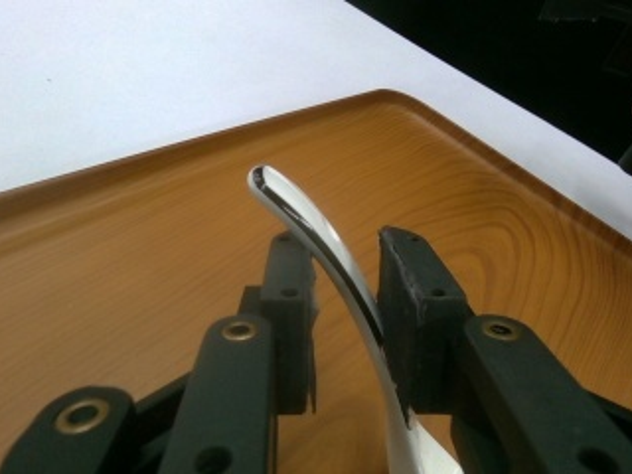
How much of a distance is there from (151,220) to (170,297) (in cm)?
4.0

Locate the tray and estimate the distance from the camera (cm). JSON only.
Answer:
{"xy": [32, 297], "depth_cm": 13.7}

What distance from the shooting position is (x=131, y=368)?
0.133 m

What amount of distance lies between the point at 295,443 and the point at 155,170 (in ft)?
0.441

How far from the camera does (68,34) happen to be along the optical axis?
26.7cm

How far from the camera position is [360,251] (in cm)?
21.4

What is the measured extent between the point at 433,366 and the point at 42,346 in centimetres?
11.9

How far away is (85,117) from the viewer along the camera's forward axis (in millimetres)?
216

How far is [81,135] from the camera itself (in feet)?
0.674

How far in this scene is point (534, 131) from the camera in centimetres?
46.7

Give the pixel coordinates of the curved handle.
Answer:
(320, 236)

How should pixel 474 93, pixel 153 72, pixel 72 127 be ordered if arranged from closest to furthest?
pixel 72 127, pixel 153 72, pixel 474 93

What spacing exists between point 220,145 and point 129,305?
0.109m

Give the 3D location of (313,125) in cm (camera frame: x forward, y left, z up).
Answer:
(28.9, 0.2, 7.5)

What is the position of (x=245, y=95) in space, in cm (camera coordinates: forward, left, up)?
(29.3, 4.8, 9.7)

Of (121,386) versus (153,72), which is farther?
(153,72)

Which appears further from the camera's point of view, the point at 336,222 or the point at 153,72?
the point at 153,72

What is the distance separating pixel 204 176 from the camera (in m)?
0.212

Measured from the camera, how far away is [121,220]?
17.3cm
